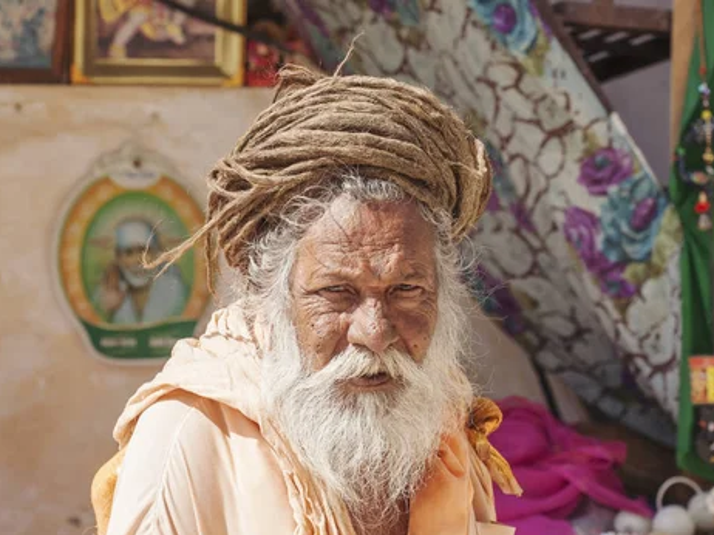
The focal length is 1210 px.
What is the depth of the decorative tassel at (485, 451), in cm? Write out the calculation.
Edges: (478, 397), (502, 493)
Physical size ≈ 19.9 cm
Size in the image = √((502 − 478)² + (493 − 397)²) = 99 px
Depth = focal length × physical size / size in the image = 1210 × 19.9 / 99 = 243.2 cm
